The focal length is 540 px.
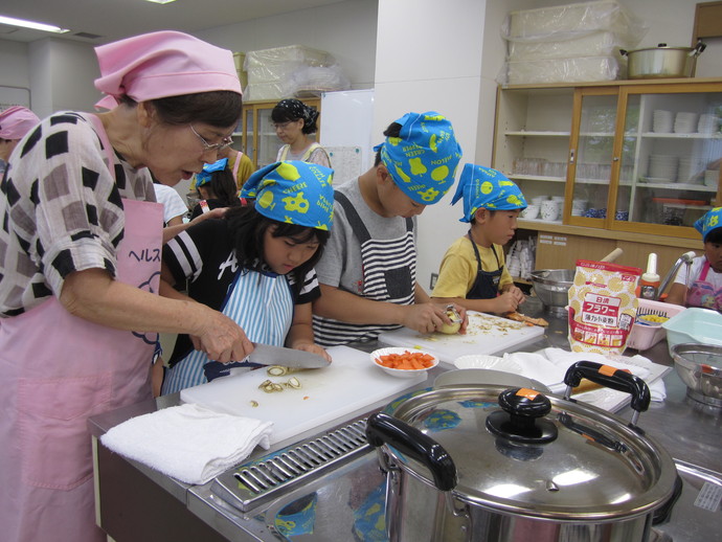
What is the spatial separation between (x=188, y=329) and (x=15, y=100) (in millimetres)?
9654

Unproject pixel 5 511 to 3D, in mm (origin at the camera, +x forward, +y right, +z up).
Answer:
(1110, -732, -495)

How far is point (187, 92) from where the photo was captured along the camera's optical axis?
1013 mm

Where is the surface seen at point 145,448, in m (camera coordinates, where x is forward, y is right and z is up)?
(0.85, -0.34, -0.28)

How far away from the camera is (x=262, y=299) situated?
1397 millimetres

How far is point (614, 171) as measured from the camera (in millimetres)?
3791

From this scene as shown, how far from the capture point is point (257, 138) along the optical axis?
20.5 feet

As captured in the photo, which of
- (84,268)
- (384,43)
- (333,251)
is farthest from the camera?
(384,43)

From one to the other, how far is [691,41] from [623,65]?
1.62ft

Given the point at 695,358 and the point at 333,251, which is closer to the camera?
the point at 695,358

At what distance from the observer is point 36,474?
107 centimetres

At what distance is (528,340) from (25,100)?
972 centimetres

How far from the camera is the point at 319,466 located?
86 centimetres

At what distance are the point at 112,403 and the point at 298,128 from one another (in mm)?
2805

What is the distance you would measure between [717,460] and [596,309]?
1.77ft

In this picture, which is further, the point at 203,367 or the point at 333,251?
the point at 333,251

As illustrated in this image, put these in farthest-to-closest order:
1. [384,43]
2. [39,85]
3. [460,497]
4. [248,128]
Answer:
[39,85]
[248,128]
[384,43]
[460,497]

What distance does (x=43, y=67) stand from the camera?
328 inches

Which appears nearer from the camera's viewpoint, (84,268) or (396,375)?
(84,268)

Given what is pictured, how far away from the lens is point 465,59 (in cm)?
395

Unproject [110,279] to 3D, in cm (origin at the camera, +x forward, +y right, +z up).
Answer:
(98, -46, -2)

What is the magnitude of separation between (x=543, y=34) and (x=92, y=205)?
3.74m

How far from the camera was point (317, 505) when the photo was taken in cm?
77
